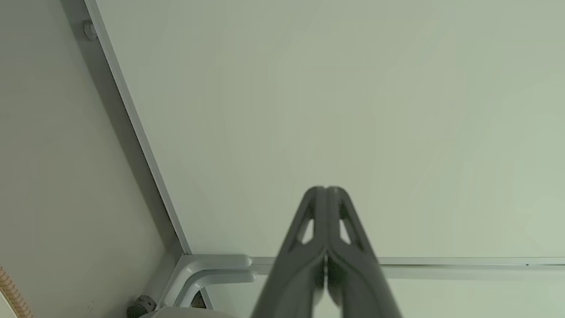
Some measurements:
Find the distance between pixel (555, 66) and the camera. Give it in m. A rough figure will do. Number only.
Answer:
0.56
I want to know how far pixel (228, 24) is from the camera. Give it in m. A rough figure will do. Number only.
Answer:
0.66
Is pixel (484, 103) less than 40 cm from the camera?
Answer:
No
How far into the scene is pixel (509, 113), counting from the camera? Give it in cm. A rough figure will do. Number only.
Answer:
61
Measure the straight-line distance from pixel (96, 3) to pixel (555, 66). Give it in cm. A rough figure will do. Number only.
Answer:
79
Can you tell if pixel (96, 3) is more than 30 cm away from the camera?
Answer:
Yes
